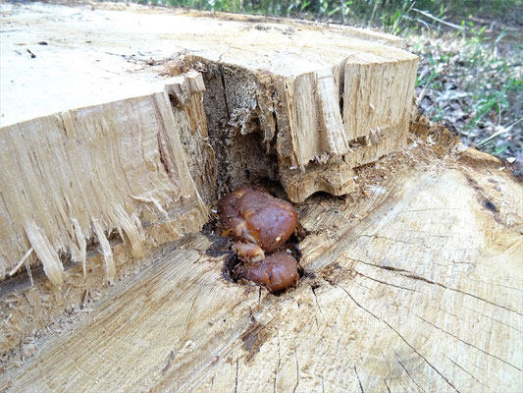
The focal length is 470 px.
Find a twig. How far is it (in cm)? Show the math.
Pixel: (438, 19)
Edge pixels: (412, 9), (463, 29)
Span in the image = √((463 - 412)² + (29 - 9)²) = 55 px
True span ≈ 16.0 cm
Depth = focal length × true span / span in the image = 470 × 16.0 / 55 = 136.7 cm
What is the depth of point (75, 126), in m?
0.603
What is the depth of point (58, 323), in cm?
65.7
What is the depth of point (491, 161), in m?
0.909
